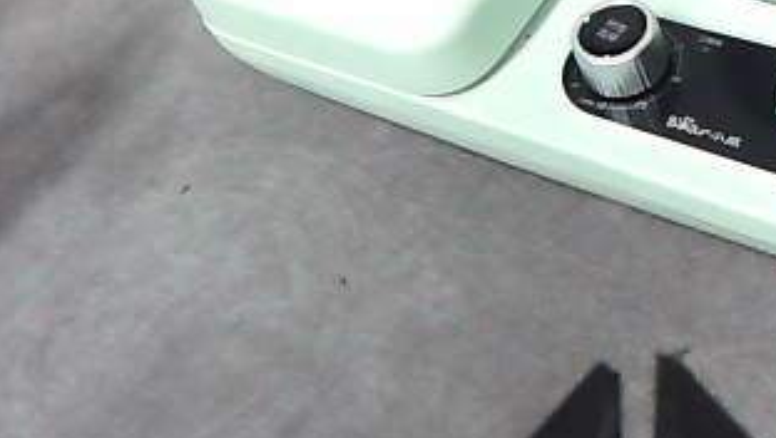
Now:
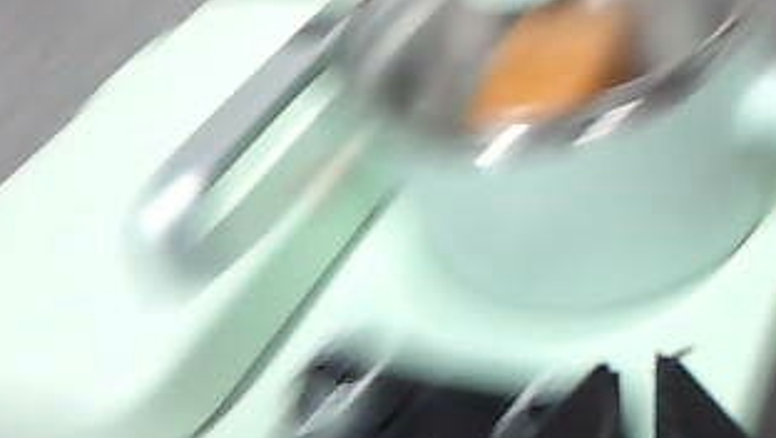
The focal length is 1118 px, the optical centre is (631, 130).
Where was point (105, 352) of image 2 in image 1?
[398, 0]
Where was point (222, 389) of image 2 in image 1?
[501, 42]
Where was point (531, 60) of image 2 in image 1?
out of view
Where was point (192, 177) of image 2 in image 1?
out of view
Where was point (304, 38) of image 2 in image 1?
out of view
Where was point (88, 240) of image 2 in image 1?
out of view
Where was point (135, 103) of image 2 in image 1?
out of view
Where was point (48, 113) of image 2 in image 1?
out of view
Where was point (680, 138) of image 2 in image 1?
out of view
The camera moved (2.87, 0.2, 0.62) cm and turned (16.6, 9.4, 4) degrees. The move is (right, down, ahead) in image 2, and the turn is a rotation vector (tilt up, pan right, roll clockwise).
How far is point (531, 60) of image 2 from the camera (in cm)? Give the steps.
In image 1: out of view, so can't triangulate
Depth by eye ≈ 40.3 cm
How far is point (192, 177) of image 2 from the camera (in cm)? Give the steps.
In image 1: out of view, so can't triangulate
Depth by eye ≈ 40.7 cm
